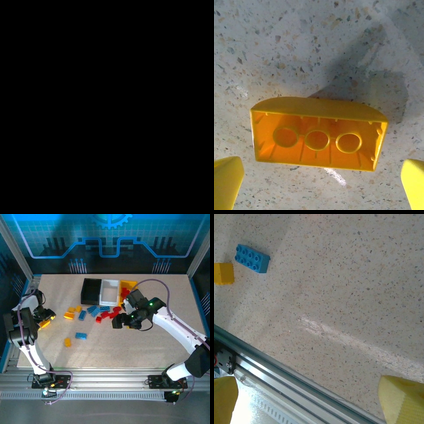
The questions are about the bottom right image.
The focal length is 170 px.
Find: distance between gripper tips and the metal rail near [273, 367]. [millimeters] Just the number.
300
